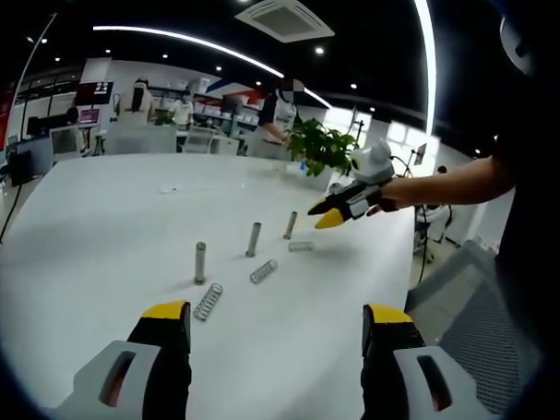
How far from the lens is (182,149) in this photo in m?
2.68

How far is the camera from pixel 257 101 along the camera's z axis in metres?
4.95

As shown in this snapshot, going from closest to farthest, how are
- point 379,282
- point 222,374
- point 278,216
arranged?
point 222,374
point 379,282
point 278,216

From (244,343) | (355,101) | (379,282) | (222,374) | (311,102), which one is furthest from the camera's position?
(311,102)

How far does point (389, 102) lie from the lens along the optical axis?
3.74m

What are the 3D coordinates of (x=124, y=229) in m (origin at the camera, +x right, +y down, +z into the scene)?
(-0.273, 0.032, 0.260)

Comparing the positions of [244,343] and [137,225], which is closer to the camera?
[244,343]

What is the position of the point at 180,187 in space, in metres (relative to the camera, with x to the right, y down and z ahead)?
(-0.285, -0.065, 0.506)

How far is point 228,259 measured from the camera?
28.2cm

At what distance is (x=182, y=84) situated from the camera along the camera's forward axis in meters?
3.64

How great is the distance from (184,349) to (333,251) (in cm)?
36.1

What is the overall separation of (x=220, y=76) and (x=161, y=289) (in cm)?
554.4

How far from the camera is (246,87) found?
464.9 centimetres

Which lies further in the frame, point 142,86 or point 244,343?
point 142,86

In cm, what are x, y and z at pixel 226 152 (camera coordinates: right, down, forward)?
(-89.7, -96.2, 309.4)

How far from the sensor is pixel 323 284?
0.923 ft

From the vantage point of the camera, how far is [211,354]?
0.14m

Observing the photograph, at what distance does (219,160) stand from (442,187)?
1036 mm

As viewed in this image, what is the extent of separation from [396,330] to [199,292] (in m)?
0.21

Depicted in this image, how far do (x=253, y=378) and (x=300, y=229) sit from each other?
351mm

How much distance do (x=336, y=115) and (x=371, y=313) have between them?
6.03m

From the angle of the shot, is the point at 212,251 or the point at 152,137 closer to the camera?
the point at 212,251

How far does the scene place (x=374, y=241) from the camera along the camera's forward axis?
0.49 m
